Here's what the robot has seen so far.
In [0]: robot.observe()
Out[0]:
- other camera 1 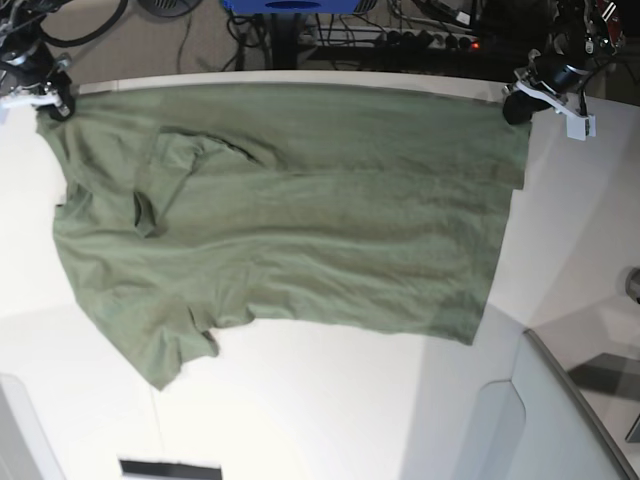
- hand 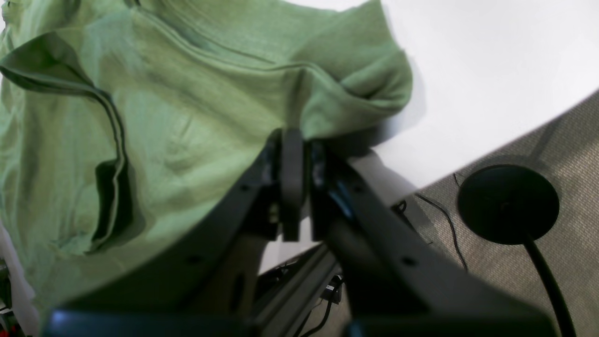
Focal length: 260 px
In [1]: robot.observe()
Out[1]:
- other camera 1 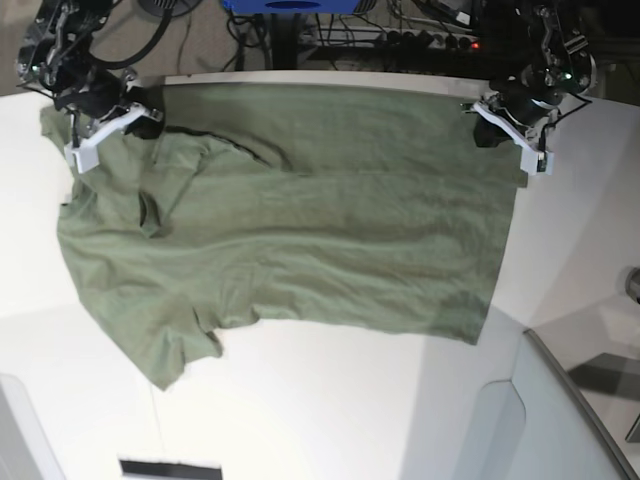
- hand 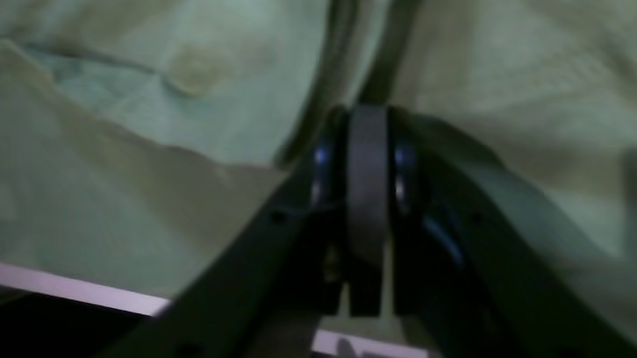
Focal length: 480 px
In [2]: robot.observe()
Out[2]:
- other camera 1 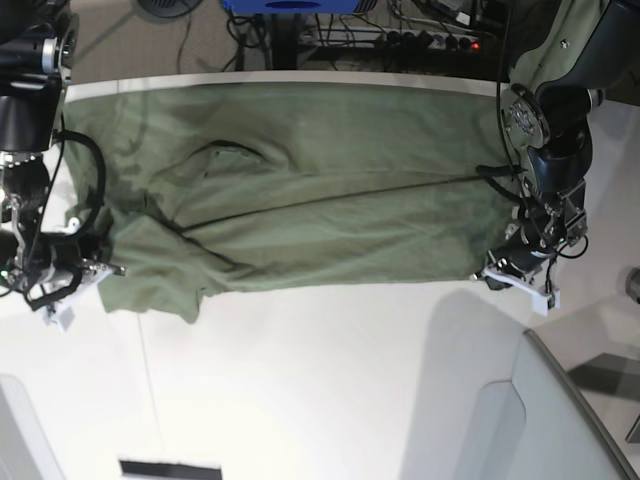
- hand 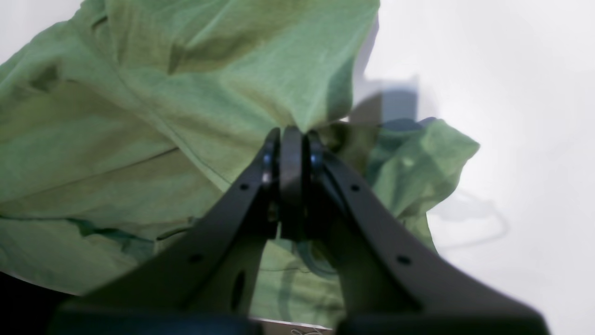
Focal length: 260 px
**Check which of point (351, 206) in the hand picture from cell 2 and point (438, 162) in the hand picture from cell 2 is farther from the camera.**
Point (438, 162) in the hand picture from cell 2.

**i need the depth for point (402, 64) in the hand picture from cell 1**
0.117 metres.

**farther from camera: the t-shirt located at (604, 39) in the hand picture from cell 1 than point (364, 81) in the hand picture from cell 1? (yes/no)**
No.

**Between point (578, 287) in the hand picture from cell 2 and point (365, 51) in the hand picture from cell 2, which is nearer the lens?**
Point (365, 51) in the hand picture from cell 2.

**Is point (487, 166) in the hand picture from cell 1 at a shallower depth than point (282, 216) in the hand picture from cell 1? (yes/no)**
No.

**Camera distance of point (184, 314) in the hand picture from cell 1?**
0.065 metres.

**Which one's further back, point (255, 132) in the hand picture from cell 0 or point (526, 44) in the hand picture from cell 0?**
Point (255, 132) in the hand picture from cell 0.

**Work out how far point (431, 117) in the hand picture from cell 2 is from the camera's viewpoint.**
0.159 metres.

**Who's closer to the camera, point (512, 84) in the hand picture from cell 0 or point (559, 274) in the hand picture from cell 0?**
Point (512, 84) in the hand picture from cell 0.

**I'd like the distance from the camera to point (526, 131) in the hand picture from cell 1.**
0.108 metres.

